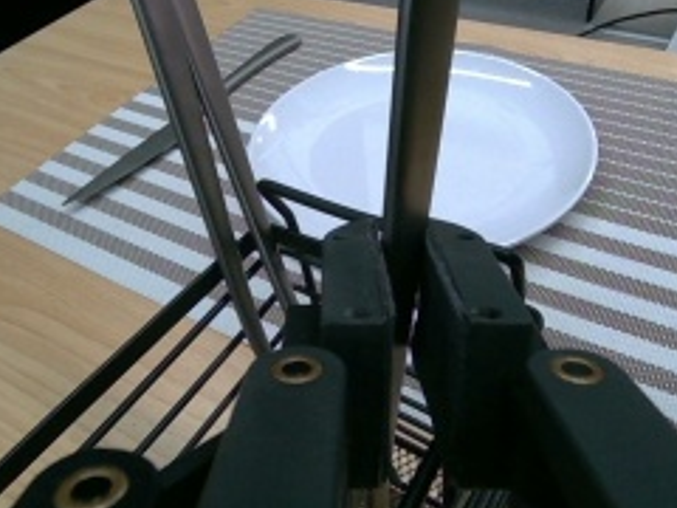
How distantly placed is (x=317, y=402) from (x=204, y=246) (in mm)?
285

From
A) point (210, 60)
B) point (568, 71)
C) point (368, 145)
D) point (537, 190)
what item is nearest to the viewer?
point (210, 60)

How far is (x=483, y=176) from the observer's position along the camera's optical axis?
0.348m

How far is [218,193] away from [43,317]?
21.2cm

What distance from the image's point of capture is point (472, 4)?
1.863 metres

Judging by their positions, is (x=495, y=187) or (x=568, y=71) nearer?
(x=495, y=187)

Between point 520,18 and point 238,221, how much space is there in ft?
5.520

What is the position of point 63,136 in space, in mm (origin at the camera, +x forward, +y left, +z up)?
(437, 197, 84)

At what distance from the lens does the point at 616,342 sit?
0.269 metres

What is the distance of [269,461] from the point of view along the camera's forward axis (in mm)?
57

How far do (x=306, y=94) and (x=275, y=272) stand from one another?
27.0 centimetres

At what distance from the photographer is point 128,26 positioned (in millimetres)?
556

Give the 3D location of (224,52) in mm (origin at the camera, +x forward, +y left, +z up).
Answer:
(499, 94, 166)

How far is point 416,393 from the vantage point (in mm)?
262

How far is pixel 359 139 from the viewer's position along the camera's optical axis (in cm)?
38.5

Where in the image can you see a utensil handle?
[421,80]

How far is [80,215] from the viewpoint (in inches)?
14.62

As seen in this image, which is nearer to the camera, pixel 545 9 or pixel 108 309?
pixel 108 309
